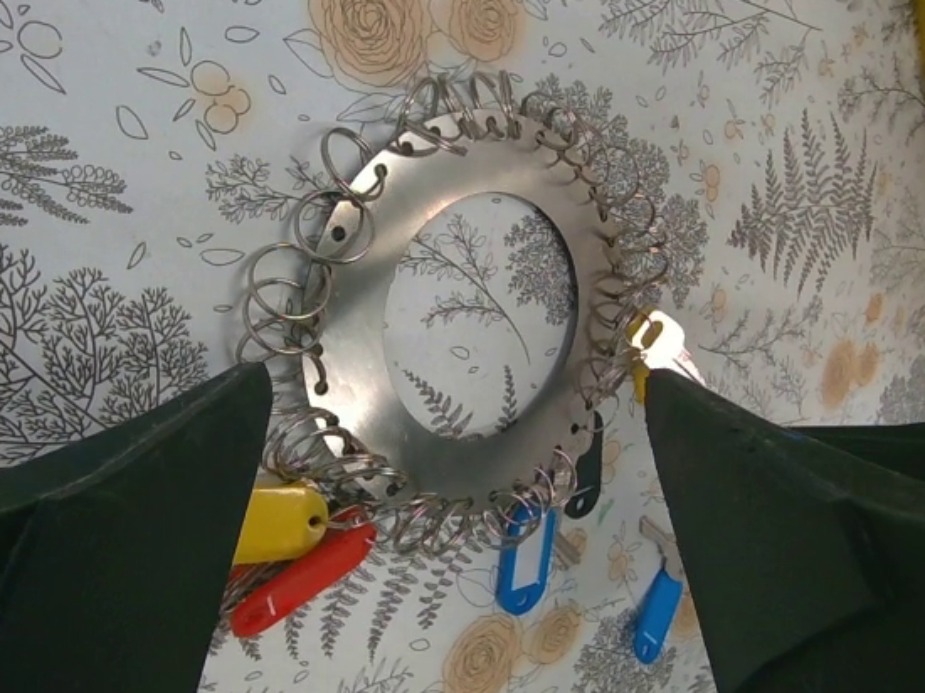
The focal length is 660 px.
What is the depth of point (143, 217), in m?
0.162
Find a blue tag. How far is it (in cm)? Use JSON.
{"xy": [525, 564], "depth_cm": 26.1}
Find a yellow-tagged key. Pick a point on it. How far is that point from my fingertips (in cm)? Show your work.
Where the fingertips would meet: at (455, 380), depth ≈ 14.9 cm
Yellow-tagged key: at (285, 520), depth ≈ 18.8 cm
Ahead = object depth − fingertip depth = 18.8 − 14.9 = 3.9 cm
Right of the fingertips ≈ -4.9 cm
Down from the fingertips ≈ 4.5 cm
Distance = √(ahead² + right² + down²) = √(3.9² + (-4.9)² + 4.5²) = 7.7 cm
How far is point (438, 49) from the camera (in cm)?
20.3
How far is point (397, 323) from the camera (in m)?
0.211
